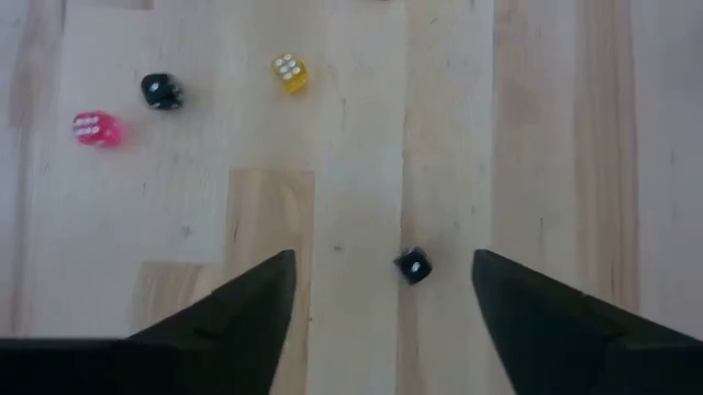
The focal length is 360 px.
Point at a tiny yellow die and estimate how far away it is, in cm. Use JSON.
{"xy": [289, 67], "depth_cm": 17.2}
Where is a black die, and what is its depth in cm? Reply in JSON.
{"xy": [413, 264], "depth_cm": 16.4}
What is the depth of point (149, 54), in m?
0.178
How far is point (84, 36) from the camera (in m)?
0.178
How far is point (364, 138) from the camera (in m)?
0.179
